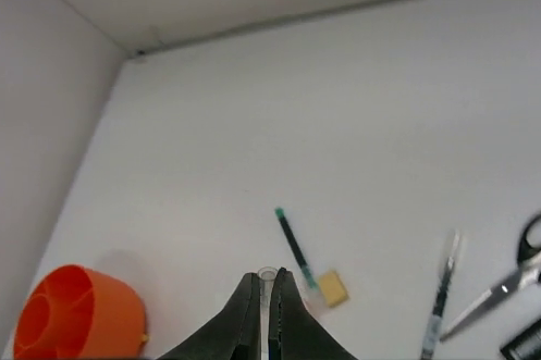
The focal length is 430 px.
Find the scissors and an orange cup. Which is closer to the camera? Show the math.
Scissors: at (539, 260), depth ≈ 35.9 cm
Orange cup: at (82, 314), depth ≈ 50.3 cm
Depths: 35.9 < 50.3
Closer to the camera: scissors
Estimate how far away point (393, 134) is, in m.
0.480
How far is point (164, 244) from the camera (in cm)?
59.8
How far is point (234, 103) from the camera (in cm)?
63.2
